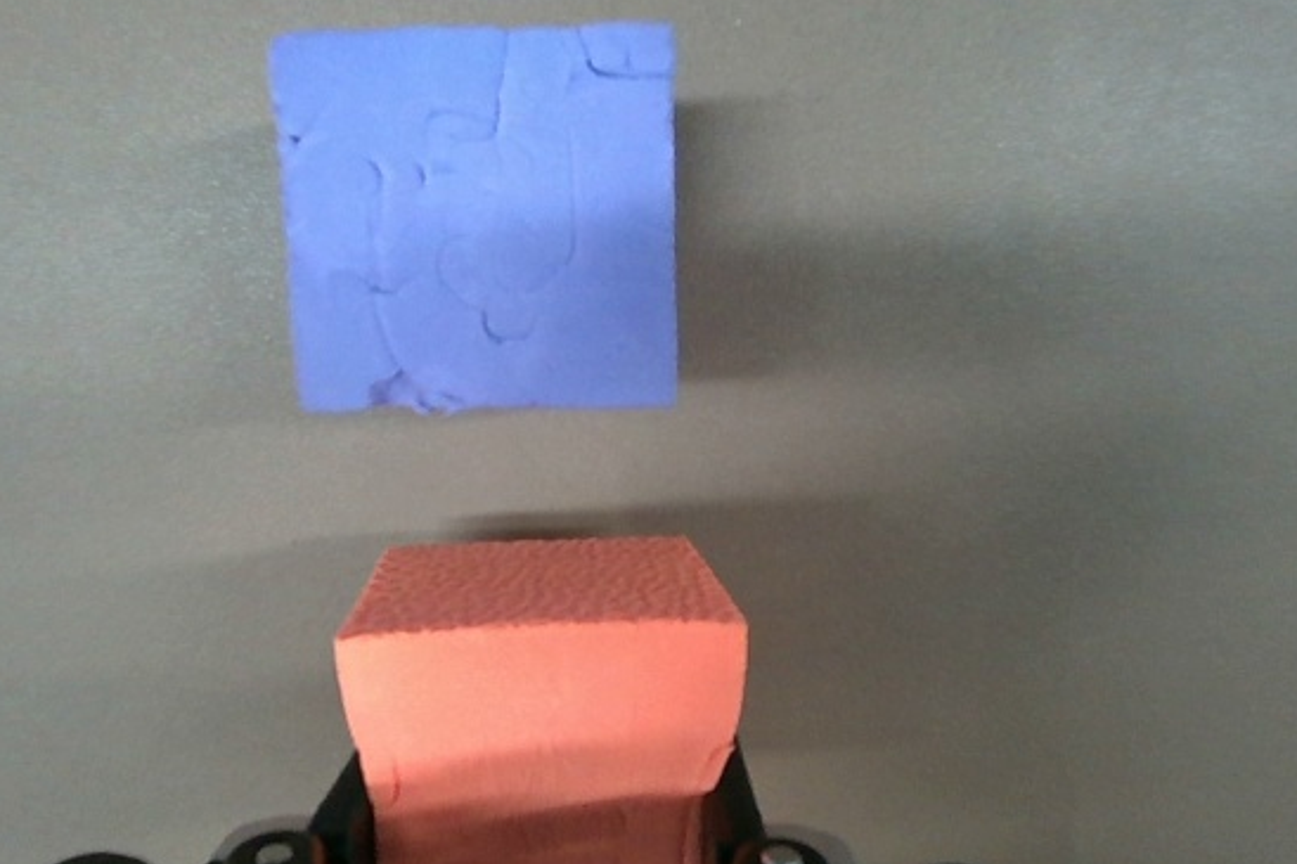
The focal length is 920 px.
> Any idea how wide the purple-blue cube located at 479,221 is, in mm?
61 millimeters
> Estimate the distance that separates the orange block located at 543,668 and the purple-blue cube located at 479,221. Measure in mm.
69 millimeters
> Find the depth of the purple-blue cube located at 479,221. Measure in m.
0.143 meters
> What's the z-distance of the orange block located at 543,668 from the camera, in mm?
129 millimeters
